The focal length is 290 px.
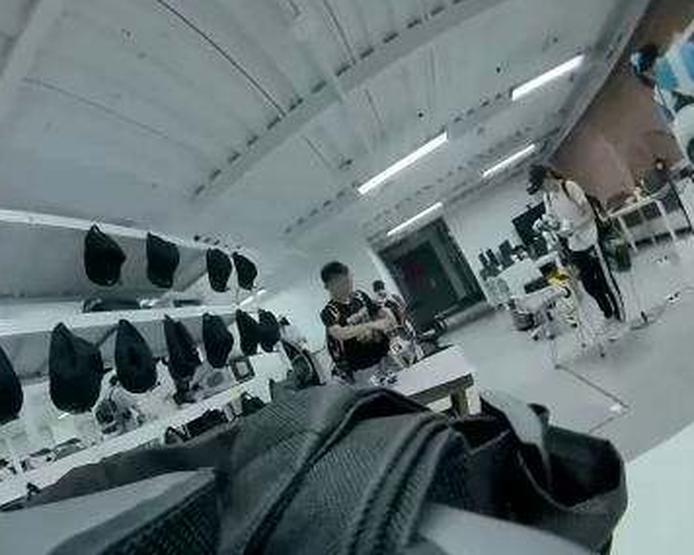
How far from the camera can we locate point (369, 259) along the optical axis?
206.92 inches

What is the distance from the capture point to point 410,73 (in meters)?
2.757

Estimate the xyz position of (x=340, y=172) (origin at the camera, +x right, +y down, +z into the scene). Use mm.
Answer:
(-52, -1361, 3851)

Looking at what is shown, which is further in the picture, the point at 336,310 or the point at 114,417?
the point at 114,417

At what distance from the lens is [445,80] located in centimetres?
311.7

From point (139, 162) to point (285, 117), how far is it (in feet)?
4.213

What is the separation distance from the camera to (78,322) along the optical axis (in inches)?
26.05

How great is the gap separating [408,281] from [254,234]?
10.522ft

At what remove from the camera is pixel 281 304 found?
5110 mm

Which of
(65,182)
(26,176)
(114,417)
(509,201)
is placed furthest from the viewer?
(509,201)

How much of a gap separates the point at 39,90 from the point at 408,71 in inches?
116.58

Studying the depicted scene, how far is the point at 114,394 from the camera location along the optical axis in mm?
2615

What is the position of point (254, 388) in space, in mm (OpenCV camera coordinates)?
(-451, 561, 1358)

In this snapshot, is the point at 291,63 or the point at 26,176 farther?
the point at 291,63

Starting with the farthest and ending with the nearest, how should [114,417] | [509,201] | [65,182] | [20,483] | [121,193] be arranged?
[509,201]
[114,417]
[121,193]
[65,182]
[20,483]

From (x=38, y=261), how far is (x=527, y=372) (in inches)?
139.66

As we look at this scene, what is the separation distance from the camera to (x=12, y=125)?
943mm

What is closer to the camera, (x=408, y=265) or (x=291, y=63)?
(x=291, y=63)

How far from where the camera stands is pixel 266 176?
3.059 m

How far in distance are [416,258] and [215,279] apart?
484.7cm

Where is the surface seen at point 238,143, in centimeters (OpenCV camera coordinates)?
(-88.7, -122.3, 242.3)

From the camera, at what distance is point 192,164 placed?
2.290 metres

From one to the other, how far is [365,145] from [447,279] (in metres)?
3.253
